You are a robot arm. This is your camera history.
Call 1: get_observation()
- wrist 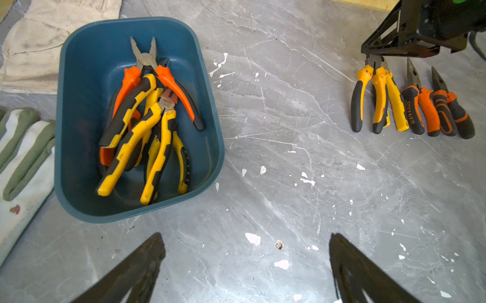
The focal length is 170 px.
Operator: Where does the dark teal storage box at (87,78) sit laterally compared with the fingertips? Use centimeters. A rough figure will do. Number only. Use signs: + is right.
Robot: -21
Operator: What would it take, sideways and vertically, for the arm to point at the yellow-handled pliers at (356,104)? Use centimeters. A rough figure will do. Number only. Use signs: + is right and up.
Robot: [20, 1]
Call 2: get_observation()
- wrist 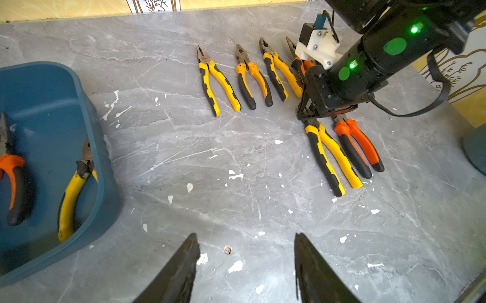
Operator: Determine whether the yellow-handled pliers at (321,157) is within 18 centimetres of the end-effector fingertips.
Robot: nope
